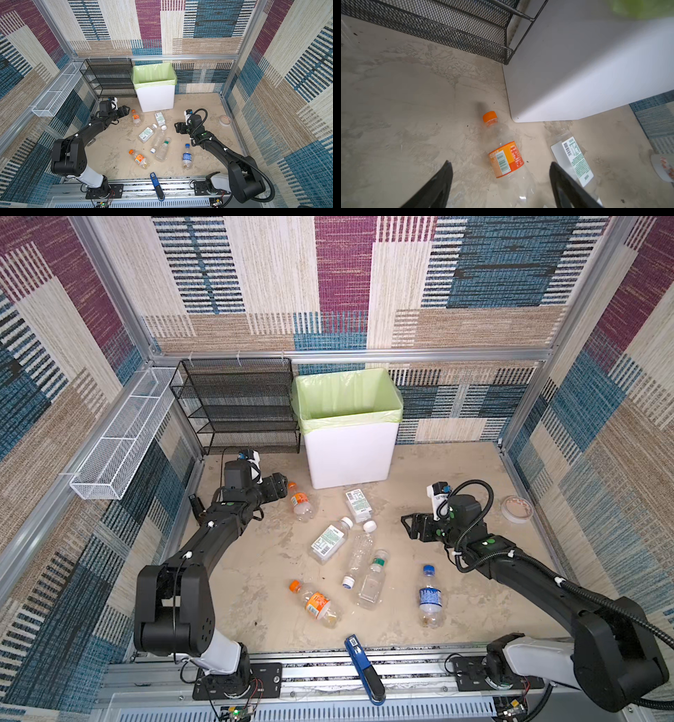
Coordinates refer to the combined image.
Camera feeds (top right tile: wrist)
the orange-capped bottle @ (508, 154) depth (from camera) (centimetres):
20.3
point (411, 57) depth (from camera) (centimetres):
27.4
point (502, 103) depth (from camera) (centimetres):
31.5
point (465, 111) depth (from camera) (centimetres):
26.9
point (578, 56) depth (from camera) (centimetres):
14.2
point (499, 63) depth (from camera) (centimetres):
37.3
